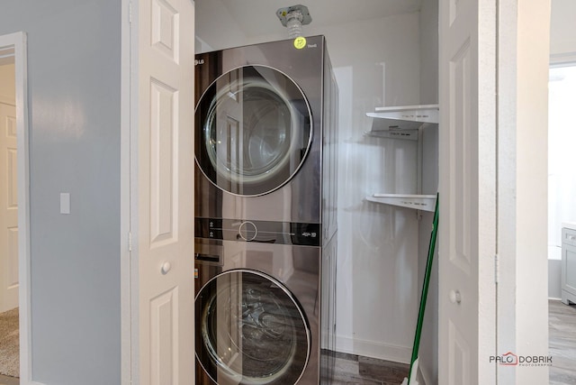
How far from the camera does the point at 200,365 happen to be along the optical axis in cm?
142

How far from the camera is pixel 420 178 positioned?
1.92 meters

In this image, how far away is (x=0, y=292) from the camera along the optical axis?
2709mm

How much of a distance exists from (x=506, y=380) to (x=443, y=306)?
11.7 inches

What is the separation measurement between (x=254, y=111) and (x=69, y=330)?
1.62 metres

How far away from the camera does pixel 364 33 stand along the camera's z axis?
2045mm

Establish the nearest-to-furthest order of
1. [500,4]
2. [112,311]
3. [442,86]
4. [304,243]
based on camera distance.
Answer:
[500,4] → [442,86] → [304,243] → [112,311]

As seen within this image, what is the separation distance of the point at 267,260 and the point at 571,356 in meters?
1.16

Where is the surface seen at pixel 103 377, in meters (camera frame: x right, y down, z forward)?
(-1.02, 1.02, 1.52)

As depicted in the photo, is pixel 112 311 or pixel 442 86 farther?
pixel 112 311

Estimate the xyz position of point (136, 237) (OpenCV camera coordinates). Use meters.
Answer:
(-0.54, 0.16, 0.97)

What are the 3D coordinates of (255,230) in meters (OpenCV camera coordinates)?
(-0.16, 0.18, 1.32)

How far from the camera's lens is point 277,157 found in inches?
51.3

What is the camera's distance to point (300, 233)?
1.26m

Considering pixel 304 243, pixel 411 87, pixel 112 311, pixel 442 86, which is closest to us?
pixel 442 86

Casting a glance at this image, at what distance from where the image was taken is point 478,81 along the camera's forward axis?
676 millimetres

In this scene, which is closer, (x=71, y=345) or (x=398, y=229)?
(x=71, y=345)

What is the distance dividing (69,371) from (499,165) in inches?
89.2

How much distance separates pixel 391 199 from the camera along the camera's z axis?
1.54m

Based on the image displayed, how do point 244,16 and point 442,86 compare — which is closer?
point 442,86

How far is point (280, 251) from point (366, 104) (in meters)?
1.36

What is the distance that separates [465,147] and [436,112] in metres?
0.65

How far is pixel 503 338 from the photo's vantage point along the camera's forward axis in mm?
658
